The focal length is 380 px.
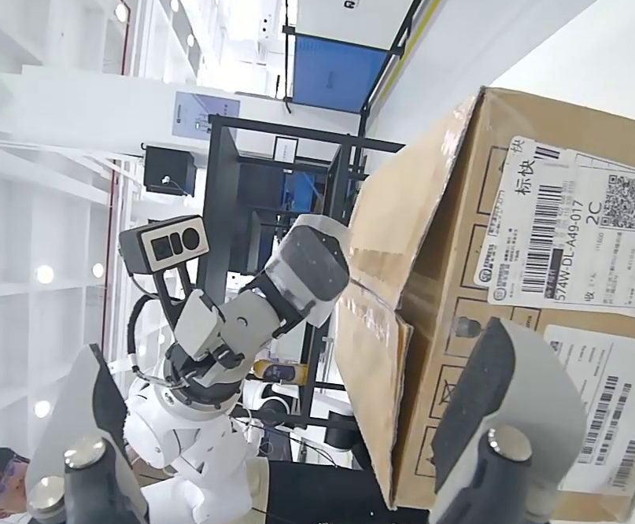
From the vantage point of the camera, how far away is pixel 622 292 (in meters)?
0.21

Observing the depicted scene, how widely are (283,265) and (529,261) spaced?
6.44 inches

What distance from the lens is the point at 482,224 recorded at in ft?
0.67

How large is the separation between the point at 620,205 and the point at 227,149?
3.346 feet

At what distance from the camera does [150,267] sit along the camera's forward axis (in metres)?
0.29

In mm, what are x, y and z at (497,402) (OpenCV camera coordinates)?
(37, 29, 77)

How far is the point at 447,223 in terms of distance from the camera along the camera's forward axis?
213 mm

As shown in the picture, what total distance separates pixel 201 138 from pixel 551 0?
3.13 m

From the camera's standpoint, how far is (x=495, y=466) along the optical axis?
0.07m

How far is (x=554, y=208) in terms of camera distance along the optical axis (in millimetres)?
203

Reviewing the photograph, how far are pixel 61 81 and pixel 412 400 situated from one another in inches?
186.02

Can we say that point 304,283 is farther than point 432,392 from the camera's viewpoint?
Yes

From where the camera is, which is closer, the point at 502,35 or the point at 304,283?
the point at 304,283

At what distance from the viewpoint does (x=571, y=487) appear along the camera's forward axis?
0.714 feet

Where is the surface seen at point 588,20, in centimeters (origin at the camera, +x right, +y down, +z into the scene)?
(25.3, -22.6, 36.2)

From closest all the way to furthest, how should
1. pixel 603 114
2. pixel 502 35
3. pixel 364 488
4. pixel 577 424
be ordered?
pixel 577 424 → pixel 603 114 → pixel 364 488 → pixel 502 35

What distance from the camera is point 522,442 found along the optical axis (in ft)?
0.23

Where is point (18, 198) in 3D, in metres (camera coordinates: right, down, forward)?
(-3.593, -0.757, 4.443)

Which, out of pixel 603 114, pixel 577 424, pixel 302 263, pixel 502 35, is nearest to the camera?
pixel 577 424

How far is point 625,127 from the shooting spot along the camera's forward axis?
202 mm

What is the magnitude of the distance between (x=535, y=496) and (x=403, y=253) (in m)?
0.18

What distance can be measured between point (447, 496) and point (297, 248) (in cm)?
22.7
